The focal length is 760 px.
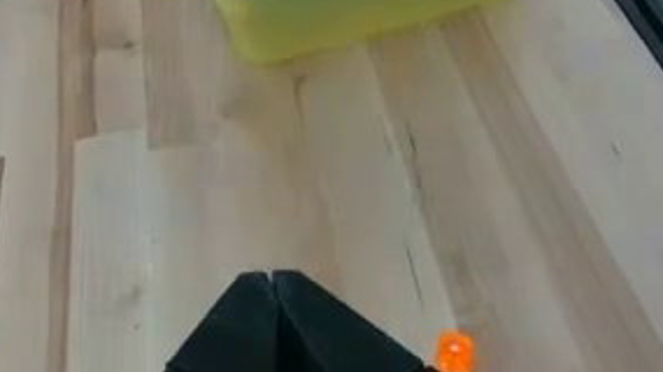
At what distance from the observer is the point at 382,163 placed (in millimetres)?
398

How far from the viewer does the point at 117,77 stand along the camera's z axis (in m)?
0.455

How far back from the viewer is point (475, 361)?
33.0 cm

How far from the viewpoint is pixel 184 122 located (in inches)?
16.81

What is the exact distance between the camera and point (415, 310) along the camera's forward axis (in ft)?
1.140

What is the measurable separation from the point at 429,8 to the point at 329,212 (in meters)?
0.146

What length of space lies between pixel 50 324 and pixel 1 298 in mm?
34

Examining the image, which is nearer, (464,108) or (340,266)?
(340,266)

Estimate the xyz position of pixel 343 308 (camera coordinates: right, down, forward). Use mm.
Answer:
(1, 15, 94)

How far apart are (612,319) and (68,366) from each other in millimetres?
240

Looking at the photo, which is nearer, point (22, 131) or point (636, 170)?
point (636, 170)

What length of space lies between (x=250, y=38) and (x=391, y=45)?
84 millimetres

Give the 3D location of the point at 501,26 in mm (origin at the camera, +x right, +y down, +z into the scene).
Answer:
(95, -92, 451)

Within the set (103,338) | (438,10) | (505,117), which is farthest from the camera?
(438,10)

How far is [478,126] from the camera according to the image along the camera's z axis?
0.408 meters

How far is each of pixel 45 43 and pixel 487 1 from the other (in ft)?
0.928

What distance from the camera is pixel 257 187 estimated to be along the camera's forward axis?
0.395 m

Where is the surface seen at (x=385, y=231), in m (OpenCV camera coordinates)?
(0.024, 0.022, 0.373)

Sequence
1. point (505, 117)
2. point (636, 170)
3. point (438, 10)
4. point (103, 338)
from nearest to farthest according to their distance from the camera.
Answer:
1. point (103, 338)
2. point (636, 170)
3. point (505, 117)
4. point (438, 10)

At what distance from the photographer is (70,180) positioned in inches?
16.07

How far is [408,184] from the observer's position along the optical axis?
0.389m

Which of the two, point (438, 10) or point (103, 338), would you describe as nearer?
point (103, 338)

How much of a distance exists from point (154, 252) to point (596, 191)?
21.4 cm
